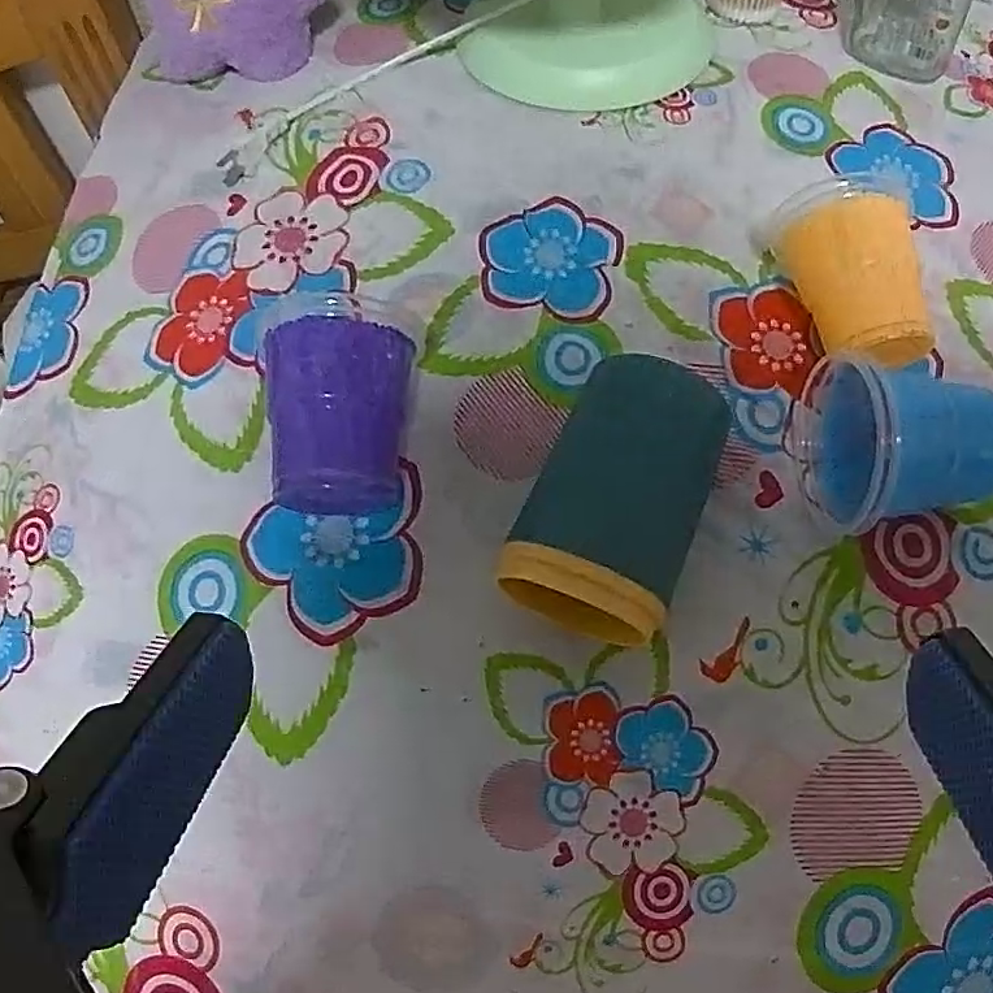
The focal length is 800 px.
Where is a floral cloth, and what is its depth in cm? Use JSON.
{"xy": [476, 827], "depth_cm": 28.5}
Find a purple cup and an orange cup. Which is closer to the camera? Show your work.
Purple cup: pixel (332, 351), depth ≈ 31.7 cm
Orange cup: pixel (844, 234), depth ≈ 35.2 cm
Comparison: 31.7 < 35.2
Closer to the camera: purple cup
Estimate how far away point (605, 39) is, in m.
0.487
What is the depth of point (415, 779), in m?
0.295
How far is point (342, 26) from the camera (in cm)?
53.8
